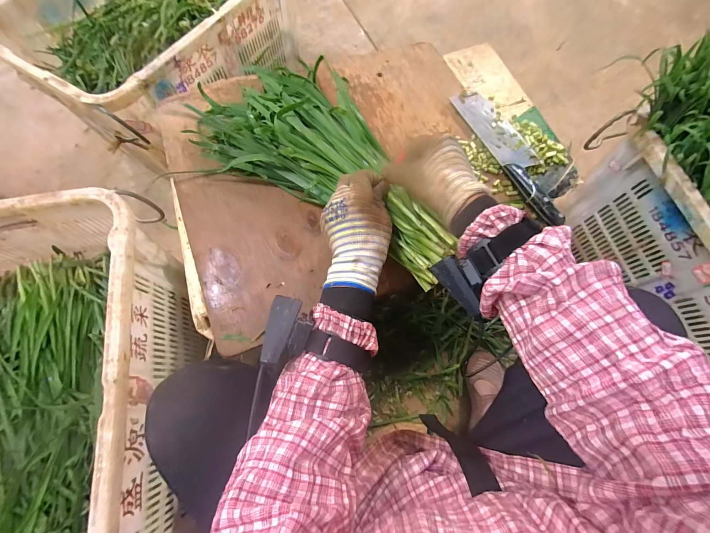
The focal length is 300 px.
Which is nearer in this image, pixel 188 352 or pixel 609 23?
pixel 188 352

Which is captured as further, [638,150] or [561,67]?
[561,67]

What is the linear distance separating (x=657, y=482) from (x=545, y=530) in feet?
0.333

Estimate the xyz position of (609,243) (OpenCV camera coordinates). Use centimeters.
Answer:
(58.9, -5.2, 69.2)

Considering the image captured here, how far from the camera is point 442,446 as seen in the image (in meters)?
0.395

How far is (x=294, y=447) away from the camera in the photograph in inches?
9.37

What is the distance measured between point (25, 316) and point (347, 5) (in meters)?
1.436

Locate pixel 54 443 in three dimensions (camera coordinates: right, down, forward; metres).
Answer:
(-0.517, 0.303, 0.514)

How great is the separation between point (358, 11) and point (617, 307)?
56.28 inches

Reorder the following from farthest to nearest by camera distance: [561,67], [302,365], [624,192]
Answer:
[561,67] → [624,192] → [302,365]

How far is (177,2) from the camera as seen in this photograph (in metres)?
0.749

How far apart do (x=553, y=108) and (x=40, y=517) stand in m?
1.648

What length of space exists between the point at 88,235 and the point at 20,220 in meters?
0.111

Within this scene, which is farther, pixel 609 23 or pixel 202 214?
pixel 609 23

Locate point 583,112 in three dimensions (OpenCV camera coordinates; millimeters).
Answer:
(791, -532, 1033)

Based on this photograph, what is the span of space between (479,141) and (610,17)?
1.320 m

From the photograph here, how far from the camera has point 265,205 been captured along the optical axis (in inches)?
18.44

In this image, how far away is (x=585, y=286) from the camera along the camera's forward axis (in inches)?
9.03

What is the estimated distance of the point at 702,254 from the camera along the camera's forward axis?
515mm

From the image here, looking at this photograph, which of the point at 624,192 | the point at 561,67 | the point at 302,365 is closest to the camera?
the point at 302,365

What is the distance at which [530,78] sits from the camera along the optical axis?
108.0cm

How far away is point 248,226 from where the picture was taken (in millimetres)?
457

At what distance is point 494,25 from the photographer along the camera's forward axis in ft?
3.739
